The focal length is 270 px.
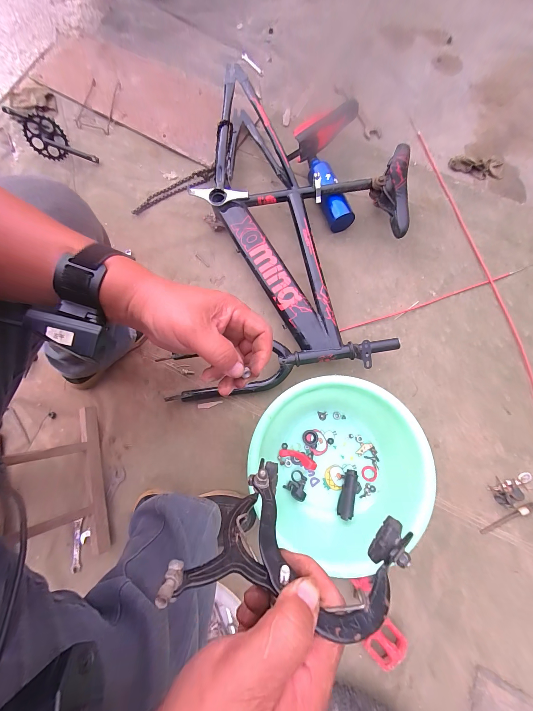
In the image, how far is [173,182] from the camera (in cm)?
83.2

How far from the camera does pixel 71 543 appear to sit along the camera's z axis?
606mm

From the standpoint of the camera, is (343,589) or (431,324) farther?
(431,324)

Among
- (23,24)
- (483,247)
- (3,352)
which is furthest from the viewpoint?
(23,24)

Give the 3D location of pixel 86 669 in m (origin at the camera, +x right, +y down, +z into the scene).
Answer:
(-0.110, 0.193, 0.167)

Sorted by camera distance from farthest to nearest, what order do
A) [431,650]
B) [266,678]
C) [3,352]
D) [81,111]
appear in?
[81,111] → [431,650] → [3,352] → [266,678]

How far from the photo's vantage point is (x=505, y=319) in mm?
704

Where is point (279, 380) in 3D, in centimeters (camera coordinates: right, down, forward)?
(3.2, 6.0, 65.8)

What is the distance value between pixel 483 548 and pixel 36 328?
893 mm

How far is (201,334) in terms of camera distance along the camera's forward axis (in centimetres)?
22.3

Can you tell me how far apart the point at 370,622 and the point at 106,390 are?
70.0 cm

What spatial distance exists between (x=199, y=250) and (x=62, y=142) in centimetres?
52.2

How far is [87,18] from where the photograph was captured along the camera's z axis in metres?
1.084

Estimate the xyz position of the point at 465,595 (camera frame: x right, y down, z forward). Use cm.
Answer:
(42.3, 51.0, 57.9)

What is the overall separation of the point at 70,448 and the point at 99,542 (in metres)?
0.217

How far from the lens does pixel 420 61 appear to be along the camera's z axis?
817mm

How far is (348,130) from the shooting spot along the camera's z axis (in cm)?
77.1

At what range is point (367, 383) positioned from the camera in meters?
0.559

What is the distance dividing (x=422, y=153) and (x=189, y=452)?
1042 millimetres

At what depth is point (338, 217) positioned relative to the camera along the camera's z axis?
0.716 meters

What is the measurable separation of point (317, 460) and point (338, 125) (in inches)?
35.23

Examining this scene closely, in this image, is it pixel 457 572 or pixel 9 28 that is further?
pixel 9 28

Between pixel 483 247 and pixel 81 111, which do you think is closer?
pixel 483 247
